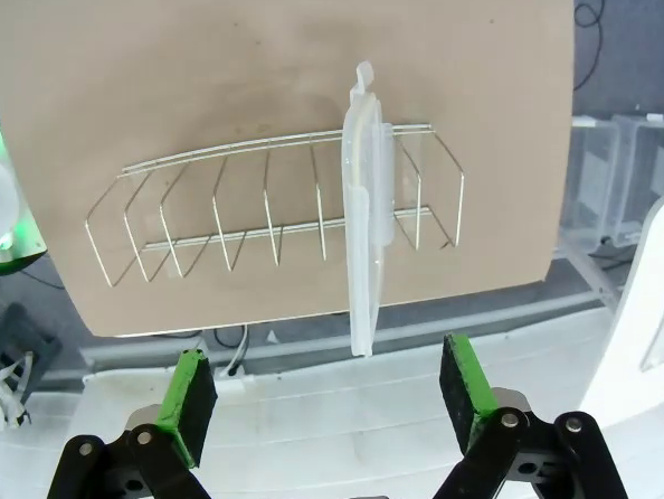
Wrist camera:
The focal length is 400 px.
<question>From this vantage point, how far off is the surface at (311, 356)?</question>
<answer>The surface at (311, 356) sits about 168.7 centimetres away.</answer>
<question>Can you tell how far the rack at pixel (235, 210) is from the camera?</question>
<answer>Somewhere near 39.2 centimetres.</answer>
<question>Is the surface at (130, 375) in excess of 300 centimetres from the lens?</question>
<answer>nope</answer>
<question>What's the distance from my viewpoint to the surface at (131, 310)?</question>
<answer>Close to 44.9 centimetres.</answer>
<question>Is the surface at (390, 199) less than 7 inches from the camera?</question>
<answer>nope</answer>
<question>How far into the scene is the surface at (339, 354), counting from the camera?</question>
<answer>Maybe 168.2 centimetres.</answer>
